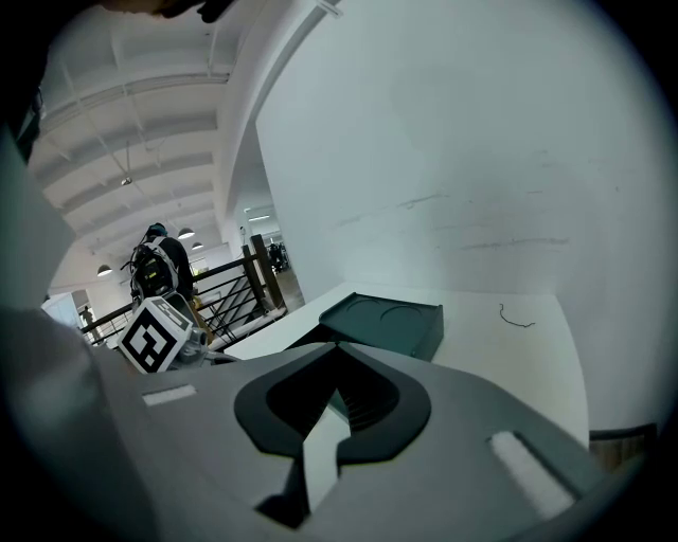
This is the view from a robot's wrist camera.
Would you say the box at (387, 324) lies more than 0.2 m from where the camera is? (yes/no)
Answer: Yes.
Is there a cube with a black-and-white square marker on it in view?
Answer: Yes, there is a cube with a black-and-white marker on the left.
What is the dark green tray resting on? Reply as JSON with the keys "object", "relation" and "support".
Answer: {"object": "dark green tray", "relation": "on", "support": "white table"}
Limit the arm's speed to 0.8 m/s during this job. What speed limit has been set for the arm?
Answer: The arm's speed limit is 0.8 m/s.
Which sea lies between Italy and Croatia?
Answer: The Adriatic Sea
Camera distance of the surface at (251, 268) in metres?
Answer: 2.1
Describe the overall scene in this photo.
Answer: A wide-angle camera looks past a grey gripper with dark jaws toward a white surface against a scuffed pale wall. A dark green tray and a thin dark, curved strand lie on the surface. On the left, a cube with a black-and-white marker and someone or something wearing a black backpack appear in front of a railing, in a large room with a white arched ceiling.
